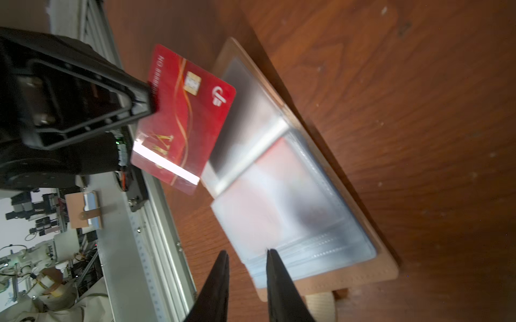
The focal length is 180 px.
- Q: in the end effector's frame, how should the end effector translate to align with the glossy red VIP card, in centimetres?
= left 4.7 and up 5.7
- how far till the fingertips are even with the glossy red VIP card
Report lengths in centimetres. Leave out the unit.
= 6.0
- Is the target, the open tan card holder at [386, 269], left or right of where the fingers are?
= right
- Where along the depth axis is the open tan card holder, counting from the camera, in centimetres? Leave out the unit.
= 8.8
